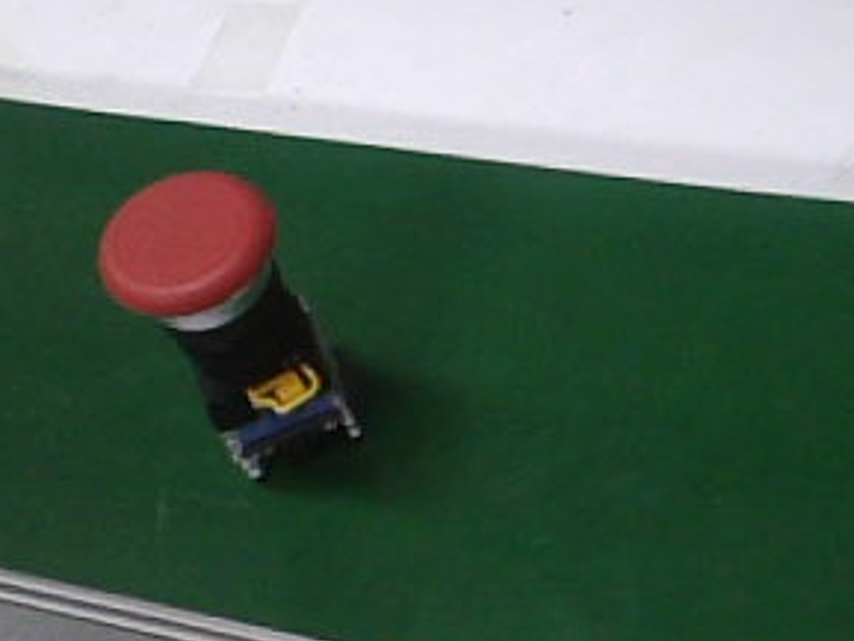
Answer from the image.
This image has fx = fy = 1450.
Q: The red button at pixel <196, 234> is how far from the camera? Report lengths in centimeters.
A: ~30.1 centimeters
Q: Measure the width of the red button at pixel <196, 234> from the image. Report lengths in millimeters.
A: ~36 millimeters
